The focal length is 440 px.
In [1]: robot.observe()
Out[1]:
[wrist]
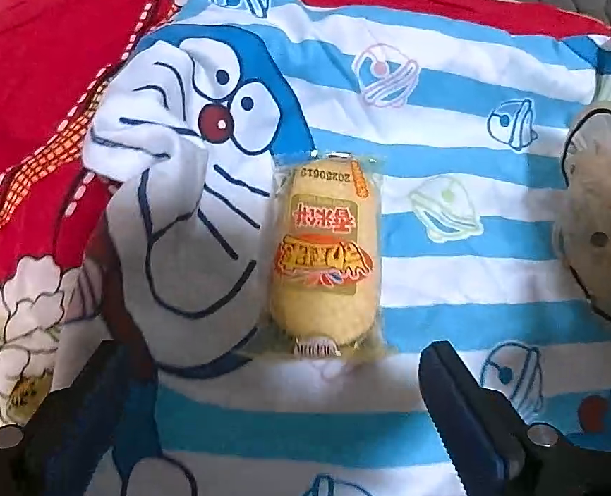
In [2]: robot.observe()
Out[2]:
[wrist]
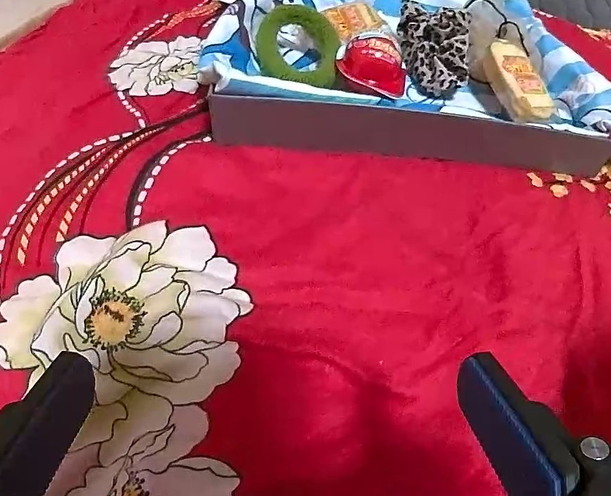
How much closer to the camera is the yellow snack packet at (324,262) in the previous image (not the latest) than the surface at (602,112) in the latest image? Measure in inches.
4.5 inches
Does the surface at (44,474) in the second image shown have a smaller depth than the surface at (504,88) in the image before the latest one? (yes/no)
yes
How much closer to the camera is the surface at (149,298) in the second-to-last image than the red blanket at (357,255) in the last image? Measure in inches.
3.4 inches
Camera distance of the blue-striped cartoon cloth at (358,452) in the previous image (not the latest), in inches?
5.9 inches
